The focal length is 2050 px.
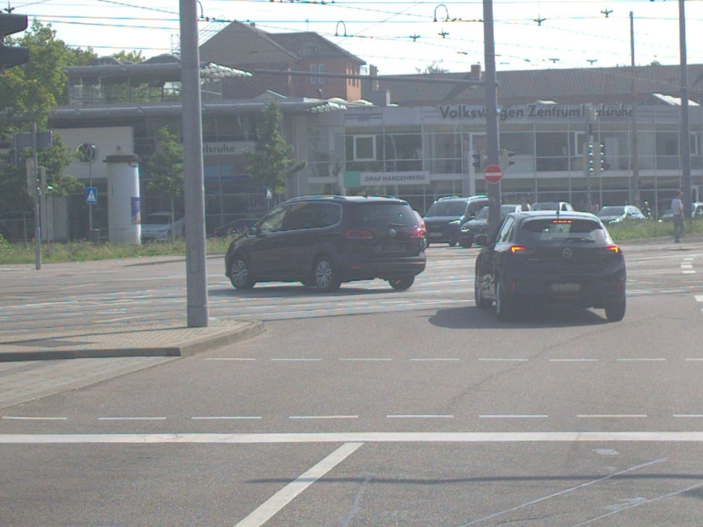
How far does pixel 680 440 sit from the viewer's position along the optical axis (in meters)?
13.3

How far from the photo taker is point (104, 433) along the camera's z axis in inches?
549

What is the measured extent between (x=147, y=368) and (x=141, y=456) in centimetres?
660

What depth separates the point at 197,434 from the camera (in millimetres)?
13840

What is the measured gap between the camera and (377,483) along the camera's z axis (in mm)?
11254

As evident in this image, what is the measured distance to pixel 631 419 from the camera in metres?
14.8

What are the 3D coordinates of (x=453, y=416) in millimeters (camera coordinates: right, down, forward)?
(744, 1112, 14966)

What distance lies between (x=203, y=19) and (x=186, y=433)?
11.1 metres

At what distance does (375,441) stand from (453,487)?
202 centimetres

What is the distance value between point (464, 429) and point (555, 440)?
2.72 feet

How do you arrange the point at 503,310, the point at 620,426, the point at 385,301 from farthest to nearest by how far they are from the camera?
1. the point at 385,301
2. the point at 503,310
3. the point at 620,426

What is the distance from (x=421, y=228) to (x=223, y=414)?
2102 cm

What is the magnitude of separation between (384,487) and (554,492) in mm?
933

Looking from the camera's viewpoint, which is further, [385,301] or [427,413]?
[385,301]

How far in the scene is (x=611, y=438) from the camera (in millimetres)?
13502

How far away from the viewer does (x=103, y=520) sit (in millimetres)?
10066

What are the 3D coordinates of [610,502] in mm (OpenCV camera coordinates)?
(1342, 1230, 10593)

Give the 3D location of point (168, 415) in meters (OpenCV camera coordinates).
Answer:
(-1.35, 1.12, 15.22)

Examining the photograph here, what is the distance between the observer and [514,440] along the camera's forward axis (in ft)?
44.1

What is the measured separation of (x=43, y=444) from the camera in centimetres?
1331

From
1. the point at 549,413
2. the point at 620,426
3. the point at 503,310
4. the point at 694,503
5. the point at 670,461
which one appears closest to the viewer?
the point at 694,503

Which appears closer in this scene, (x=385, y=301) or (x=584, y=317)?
(x=584, y=317)

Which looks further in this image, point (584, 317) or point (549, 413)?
point (584, 317)
